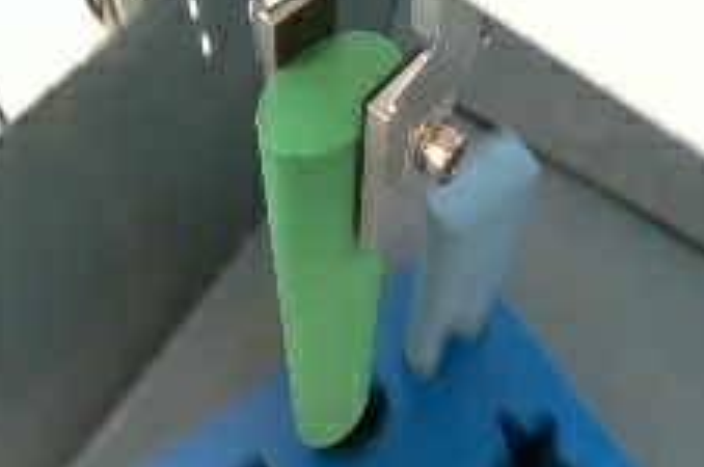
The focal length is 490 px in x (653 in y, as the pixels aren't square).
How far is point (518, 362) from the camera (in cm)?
28.1
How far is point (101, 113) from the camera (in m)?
0.275
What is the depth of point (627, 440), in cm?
30.9
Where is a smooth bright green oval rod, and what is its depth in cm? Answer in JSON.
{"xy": [313, 113], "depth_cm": 12.2}
